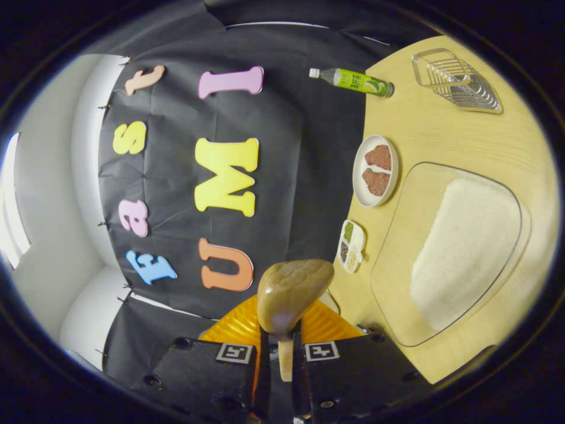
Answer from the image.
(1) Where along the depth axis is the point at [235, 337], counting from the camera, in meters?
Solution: approximately 0.067 m
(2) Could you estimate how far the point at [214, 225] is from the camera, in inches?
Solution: approximately 32.6 in
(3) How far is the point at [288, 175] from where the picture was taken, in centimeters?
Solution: approximately 72.9 cm
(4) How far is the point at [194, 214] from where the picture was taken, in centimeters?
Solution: approximately 81.6 cm
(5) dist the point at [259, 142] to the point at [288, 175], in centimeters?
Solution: approximately 19.0 cm
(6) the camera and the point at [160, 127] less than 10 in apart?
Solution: no
